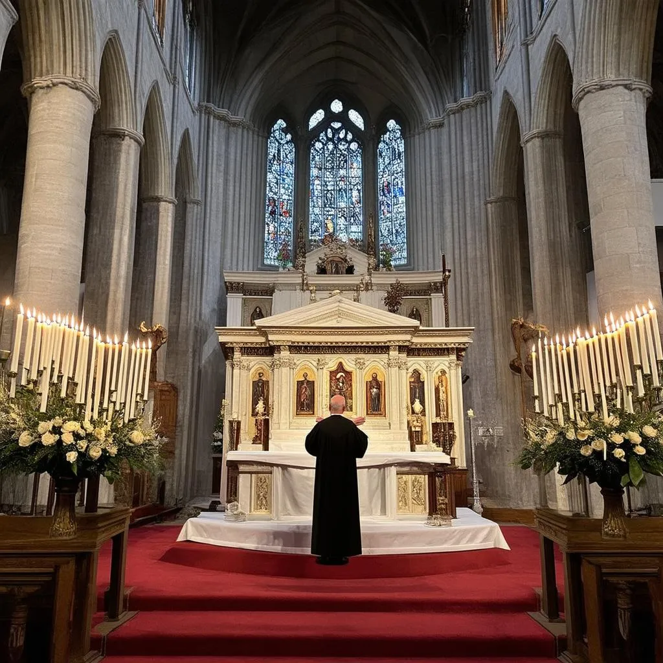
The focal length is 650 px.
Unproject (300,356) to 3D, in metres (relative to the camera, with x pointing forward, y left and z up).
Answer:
(13.86, 0.65, -0.53)

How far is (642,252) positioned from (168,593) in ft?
29.4

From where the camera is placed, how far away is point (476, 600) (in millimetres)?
5879

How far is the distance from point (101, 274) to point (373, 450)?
633cm

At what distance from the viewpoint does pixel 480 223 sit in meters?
19.2

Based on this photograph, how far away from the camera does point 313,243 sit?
24.8 meters

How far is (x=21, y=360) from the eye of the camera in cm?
951

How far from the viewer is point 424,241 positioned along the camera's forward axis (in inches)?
890

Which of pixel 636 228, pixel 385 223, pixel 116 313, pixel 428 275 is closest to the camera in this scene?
pixel 636 228

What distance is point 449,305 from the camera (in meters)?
19.5

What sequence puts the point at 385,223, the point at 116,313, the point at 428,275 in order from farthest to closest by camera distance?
the point at 385,223
the point at 428,275
the point at 116,313

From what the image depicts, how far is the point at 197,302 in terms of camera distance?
19344mm

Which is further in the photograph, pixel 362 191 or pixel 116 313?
pixel 362 191

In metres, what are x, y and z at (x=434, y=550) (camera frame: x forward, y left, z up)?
(7.64, -1.20, -2.56)

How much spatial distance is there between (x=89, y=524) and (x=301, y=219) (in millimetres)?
20658

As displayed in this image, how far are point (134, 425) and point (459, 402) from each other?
30.5 ft

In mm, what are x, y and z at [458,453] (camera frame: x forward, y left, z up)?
(13477, -2609, -2516)

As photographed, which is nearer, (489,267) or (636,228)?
(636,228)

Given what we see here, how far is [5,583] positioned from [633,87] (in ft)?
39.3

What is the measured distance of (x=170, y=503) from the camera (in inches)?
640

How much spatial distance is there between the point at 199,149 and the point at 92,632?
17867 mm

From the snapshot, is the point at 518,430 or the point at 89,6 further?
the point at 518,430

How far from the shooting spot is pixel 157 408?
14.7m
